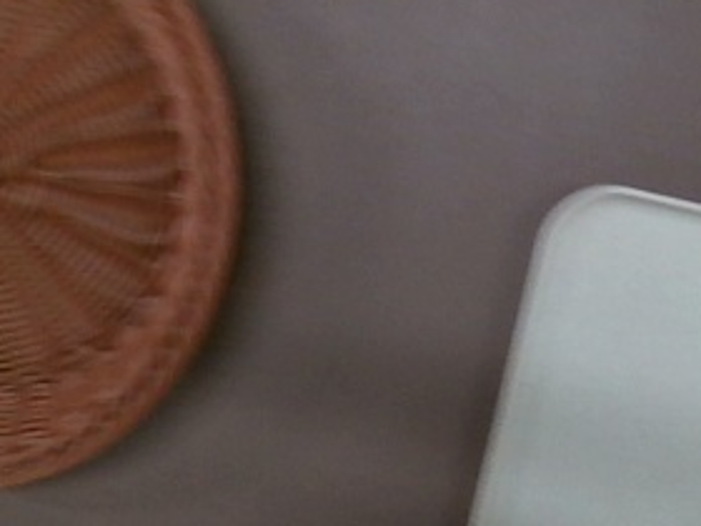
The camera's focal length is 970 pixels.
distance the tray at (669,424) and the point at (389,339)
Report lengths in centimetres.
14.3

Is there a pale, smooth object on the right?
Yes, there is a pale, smooth object on the right.

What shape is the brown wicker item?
It looks round, though only part of it is in view.

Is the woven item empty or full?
The part of the woven item in view is empty.

